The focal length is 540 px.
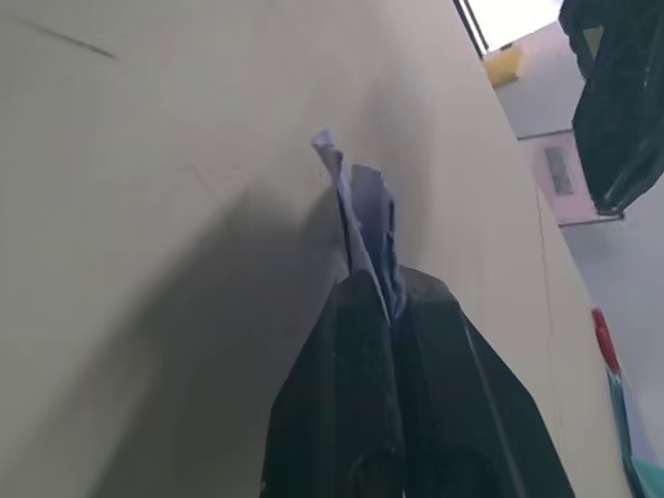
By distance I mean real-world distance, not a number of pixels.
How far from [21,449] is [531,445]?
7.2 centimetres

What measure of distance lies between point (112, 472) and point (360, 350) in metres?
0.050

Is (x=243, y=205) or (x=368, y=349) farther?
(x=243, y=205)

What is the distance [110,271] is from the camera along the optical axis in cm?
9.8

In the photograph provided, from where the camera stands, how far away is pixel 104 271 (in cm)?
9.7

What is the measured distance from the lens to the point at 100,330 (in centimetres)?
9.3

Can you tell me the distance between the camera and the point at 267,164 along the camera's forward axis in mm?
152

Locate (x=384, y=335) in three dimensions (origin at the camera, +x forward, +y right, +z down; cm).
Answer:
(7.1, 0.7, 1.1)

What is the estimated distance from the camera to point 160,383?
9.9 cm

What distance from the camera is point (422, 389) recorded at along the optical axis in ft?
0.216

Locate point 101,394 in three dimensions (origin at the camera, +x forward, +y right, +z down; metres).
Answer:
(0.090, -0.039, 0.025)

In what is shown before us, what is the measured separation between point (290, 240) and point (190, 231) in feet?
0.124

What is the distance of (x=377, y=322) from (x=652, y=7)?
0.542 ft

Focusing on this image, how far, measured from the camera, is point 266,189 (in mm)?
147

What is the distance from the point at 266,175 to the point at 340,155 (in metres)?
0.037

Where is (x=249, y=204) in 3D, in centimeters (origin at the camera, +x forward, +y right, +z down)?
(13.9, -2.1, -1.2)

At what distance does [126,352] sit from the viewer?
9.6 cm

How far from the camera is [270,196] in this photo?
14.8cm
